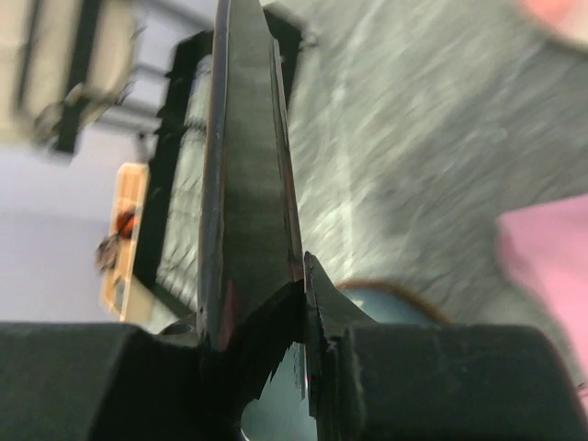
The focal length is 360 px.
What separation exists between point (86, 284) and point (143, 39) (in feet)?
1.983

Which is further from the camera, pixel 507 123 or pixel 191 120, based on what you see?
pixel 191 120

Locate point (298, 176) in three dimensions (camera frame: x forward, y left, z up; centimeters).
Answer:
(44.4, 0.4, 5.1)

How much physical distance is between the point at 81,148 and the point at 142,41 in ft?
0.943

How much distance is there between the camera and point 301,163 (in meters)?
0.442

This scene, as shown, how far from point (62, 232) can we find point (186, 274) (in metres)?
0.512

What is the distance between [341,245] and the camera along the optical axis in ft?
1.254

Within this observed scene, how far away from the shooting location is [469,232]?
28.6 centimetres

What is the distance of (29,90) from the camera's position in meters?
0.281

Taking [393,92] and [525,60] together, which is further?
[393,92]

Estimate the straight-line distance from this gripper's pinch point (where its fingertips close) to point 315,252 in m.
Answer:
0.261

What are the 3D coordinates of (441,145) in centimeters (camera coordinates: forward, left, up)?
(31.2, -12.1, 6.3)

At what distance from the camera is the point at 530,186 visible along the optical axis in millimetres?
258

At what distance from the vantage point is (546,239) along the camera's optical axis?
219mm

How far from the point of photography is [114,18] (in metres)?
0.303

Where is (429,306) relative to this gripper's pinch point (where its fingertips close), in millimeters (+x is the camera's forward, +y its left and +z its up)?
(154, -113, -55)

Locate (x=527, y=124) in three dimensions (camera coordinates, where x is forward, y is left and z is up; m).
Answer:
(0.264, -0.167, 0.070)

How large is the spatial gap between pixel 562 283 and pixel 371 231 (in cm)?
16.7

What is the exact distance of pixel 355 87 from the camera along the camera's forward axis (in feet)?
1.272

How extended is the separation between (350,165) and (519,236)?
7.45 inches

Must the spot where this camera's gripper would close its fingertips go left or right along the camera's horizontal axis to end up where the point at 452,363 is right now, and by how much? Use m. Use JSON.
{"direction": "right", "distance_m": 0.019}

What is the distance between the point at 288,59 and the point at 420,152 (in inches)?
7.68

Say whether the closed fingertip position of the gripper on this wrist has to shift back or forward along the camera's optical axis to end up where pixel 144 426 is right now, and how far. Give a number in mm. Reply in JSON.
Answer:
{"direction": "back", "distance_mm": 111}

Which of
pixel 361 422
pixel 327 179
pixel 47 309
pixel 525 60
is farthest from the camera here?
pixel 47 309

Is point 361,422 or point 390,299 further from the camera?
point 390,299

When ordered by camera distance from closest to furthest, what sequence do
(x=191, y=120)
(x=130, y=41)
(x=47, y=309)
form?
1. (x=130, y=41)
2. (x=191, y=120)
3. (x=47, y=309)

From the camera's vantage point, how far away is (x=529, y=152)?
0.261 meters
